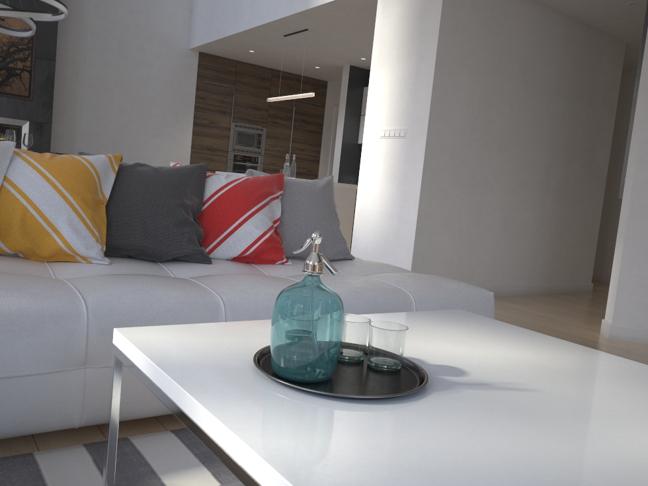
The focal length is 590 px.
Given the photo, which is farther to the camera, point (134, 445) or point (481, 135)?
point (481, 135)

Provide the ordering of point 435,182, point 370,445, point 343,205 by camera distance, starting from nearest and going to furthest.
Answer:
point 370,445 < point 435,182 < point 343,205

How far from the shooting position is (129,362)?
1.15 metres

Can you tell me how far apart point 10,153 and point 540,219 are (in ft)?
14.7

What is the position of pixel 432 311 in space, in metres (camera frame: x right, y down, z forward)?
(0.33, 0.21, 1.79)

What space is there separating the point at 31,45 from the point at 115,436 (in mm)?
6738

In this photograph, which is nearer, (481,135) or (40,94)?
(481,135)

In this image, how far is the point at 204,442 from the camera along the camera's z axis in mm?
865

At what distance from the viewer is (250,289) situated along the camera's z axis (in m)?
1.97

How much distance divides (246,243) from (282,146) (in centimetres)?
687

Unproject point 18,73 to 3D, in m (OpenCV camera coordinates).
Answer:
(-3.49, -1.94, 6.67)

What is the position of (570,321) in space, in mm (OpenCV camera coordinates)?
(1795, 573, 4293)

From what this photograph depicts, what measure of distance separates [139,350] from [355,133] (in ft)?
24.4

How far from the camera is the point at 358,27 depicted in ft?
20.3

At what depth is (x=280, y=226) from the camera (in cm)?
272

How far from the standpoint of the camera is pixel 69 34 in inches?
284

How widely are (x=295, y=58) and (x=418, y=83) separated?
397 centimetres

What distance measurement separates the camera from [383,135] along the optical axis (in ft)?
15.6

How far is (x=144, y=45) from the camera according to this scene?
7.76 meters

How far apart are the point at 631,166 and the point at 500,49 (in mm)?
1524

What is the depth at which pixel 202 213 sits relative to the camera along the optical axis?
8.16ft

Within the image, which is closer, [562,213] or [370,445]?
[370,445]

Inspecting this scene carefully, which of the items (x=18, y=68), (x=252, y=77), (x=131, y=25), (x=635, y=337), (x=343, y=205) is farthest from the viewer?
(x=252, y=77)
